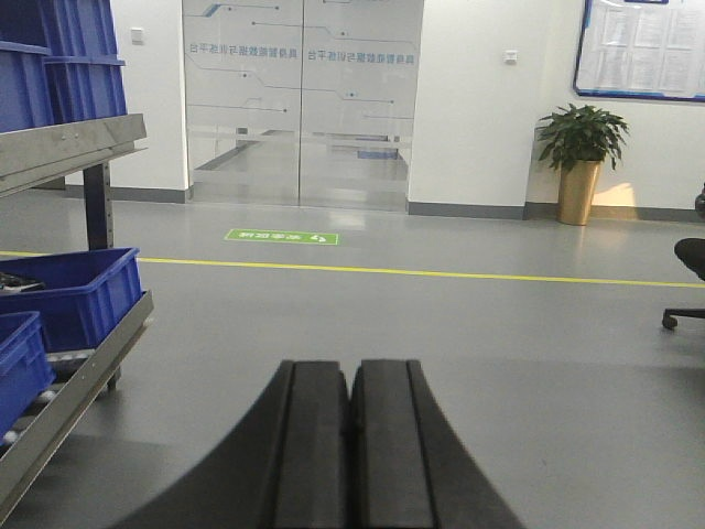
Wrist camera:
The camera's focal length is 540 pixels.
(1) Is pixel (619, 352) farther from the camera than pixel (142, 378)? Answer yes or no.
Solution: Yes.
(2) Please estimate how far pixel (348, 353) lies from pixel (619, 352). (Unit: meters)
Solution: 1.12 m.
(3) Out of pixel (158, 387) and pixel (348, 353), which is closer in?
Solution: Pixel (158, 387).
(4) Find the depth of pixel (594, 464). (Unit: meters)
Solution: 1.54 m.
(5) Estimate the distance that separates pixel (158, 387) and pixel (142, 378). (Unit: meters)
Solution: 0.09 m.
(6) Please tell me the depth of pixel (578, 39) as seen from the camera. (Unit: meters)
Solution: 4.29 m.
